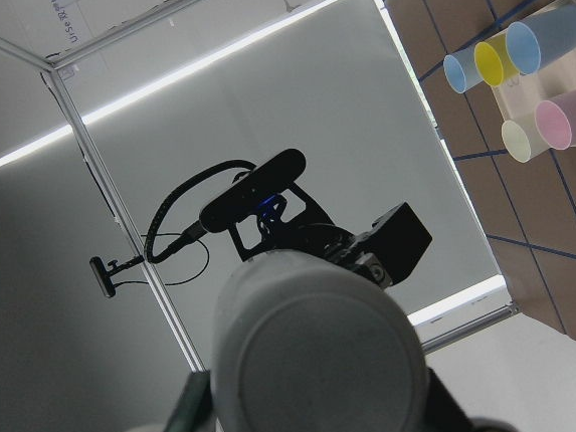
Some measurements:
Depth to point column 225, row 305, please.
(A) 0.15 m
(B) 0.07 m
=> (A) 0.15 m
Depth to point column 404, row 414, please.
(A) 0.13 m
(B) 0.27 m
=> (A) 0.13 m
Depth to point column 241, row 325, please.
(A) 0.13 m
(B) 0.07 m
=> (A) 0.13 m
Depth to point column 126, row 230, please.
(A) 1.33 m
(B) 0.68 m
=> (A) 1.33 m
